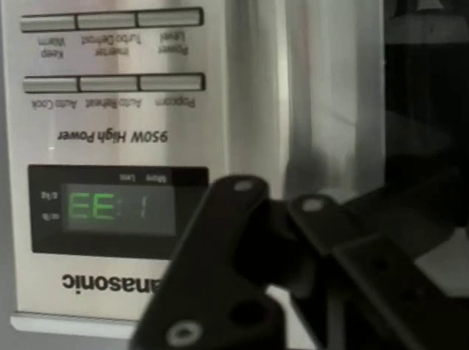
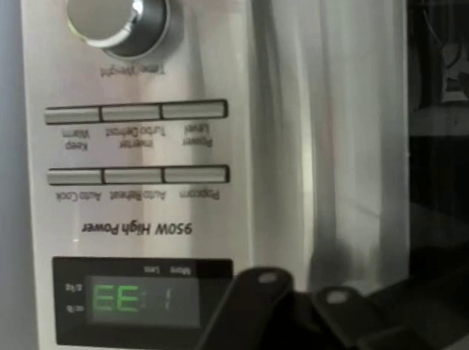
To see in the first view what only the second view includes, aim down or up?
up

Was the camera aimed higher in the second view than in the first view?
yes

